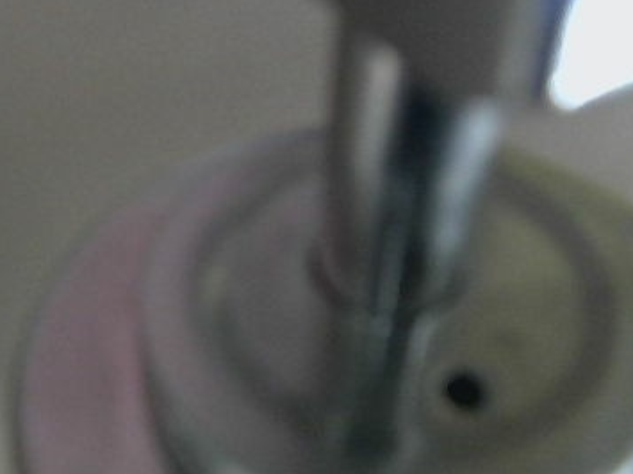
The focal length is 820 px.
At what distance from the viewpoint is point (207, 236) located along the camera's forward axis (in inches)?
6.99

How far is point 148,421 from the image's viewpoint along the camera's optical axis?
164 mm

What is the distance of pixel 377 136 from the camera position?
156 mm

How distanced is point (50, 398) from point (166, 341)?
0.027 meters

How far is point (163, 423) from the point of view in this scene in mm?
160

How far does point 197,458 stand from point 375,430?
0.034m

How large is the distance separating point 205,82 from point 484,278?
14.9cm

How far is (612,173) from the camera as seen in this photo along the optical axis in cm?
57.8

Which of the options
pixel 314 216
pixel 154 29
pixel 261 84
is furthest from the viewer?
pixel 261 84

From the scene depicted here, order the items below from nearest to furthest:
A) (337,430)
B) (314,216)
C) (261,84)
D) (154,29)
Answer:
(337,430)
(314,216)
(154,29)
(261,84)

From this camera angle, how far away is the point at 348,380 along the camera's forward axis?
16.2 centimetres

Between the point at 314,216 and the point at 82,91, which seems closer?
the point at 314,216

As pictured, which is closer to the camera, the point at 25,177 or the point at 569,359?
the point at 569,359

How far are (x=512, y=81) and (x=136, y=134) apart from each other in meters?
0.178

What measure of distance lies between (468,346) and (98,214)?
7.28 inches

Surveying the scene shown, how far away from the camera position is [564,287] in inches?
7.18

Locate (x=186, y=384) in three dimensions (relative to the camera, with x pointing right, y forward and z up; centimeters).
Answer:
(-2.5, 15.7, -2.8)

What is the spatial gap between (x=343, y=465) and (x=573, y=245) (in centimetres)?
8.0

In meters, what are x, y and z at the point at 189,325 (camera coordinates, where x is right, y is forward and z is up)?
(-0.026, 0.165, -0.018)

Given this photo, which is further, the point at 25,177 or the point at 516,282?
the point at 25,177

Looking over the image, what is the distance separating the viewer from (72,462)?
0.516 ft

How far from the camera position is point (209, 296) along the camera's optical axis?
0.169 meters

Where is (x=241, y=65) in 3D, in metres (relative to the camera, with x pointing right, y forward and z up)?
(-0.027, 0.296, 0.062)
